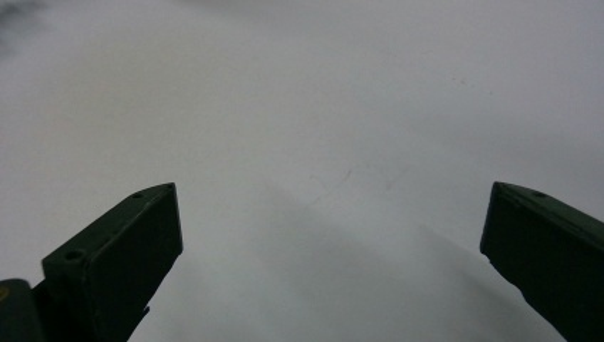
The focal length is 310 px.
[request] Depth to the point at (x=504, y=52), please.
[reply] ~0.168 metres
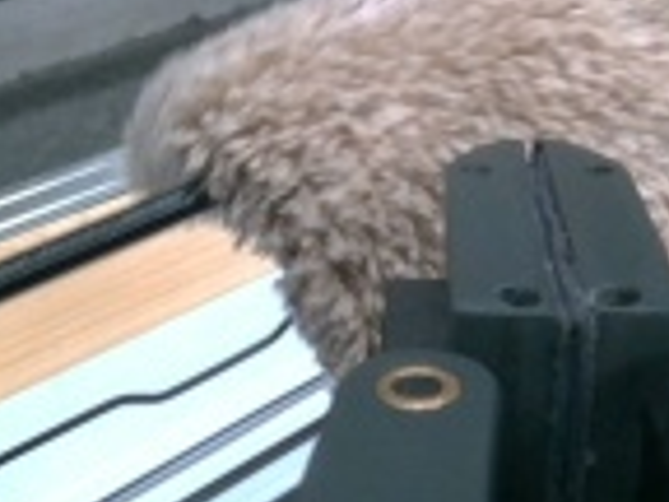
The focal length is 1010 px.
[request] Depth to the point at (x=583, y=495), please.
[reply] ~0.083 metres
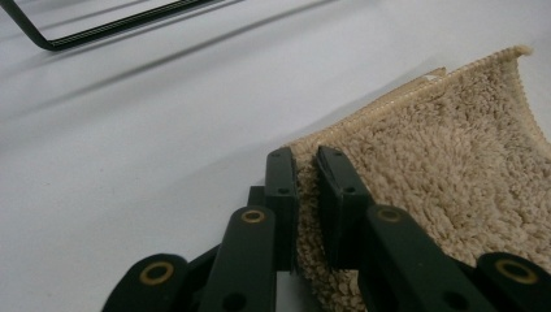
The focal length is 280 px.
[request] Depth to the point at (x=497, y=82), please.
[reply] ~0.118 metres
